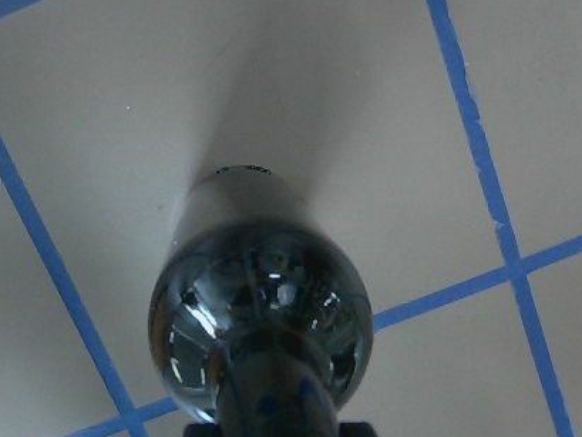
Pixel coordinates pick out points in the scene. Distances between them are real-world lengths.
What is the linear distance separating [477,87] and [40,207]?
24.5 centimetres

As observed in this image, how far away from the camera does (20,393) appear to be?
376 mm

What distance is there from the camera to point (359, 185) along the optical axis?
371 millimetres

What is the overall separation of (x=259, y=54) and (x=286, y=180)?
0.224ft

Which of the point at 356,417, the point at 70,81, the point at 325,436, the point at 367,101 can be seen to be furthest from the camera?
the point at 356,417

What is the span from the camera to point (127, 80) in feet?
1.118

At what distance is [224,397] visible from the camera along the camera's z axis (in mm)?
174

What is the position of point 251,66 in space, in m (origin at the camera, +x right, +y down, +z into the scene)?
(-0.021, -0.080, 0.347)

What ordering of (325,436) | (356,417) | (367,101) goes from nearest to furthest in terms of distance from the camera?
(325,436) → (367,101) → (356,417)

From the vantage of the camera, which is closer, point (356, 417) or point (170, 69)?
point (170, 69)

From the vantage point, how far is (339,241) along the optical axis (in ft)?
1.241

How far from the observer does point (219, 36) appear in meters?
0.342

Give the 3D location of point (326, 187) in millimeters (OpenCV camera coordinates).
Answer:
(19, -17, 369)

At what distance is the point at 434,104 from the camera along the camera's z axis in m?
0.366

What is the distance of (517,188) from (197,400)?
0.807 feet

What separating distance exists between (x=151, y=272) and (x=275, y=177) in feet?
0.290

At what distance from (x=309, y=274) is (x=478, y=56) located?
20.1 centimetres

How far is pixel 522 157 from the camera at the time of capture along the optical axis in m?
0.380

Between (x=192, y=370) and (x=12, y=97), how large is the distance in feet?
0.671

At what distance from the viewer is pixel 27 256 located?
0.357m

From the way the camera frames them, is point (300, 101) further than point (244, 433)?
Yes

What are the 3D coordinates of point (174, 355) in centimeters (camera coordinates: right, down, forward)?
(-3.7, 4.4, 21.0)

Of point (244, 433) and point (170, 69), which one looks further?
point (170, 69)
